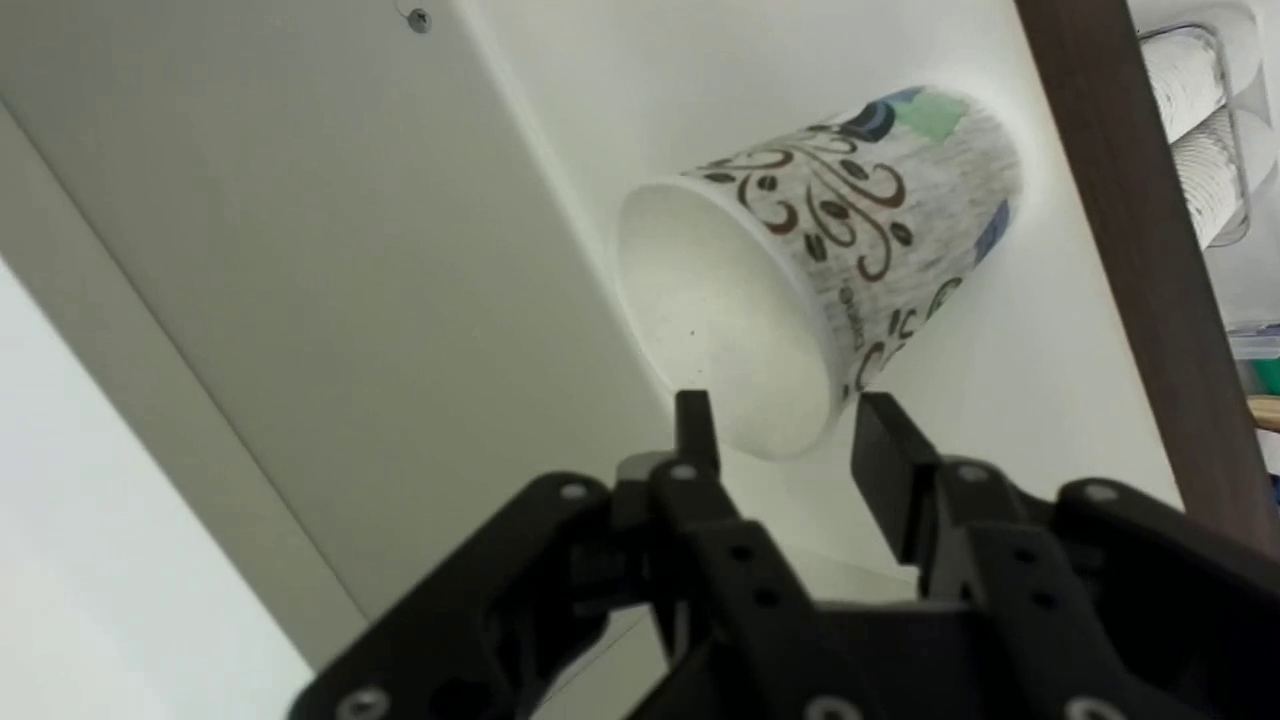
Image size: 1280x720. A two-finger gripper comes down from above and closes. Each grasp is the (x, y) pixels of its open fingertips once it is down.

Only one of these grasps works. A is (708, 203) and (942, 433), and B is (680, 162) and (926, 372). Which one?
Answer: B

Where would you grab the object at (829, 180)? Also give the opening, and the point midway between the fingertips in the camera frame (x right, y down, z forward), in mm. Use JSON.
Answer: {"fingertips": [[680, 168], [907, 398]], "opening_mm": 90, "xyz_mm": [40, -23, 202]}

